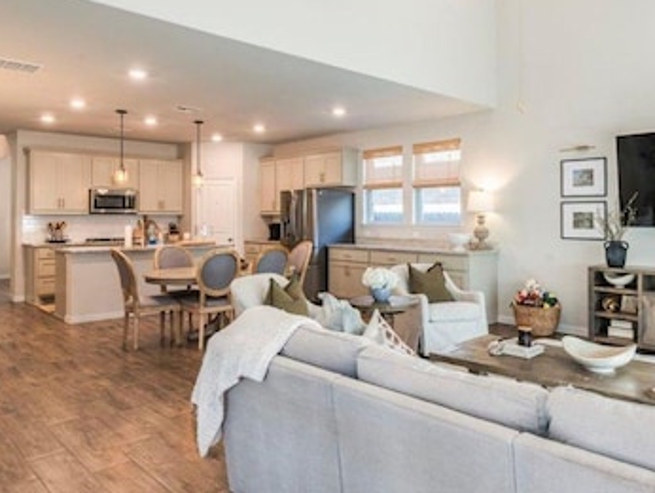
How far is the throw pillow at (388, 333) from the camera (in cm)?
256.0
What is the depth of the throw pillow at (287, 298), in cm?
346.7
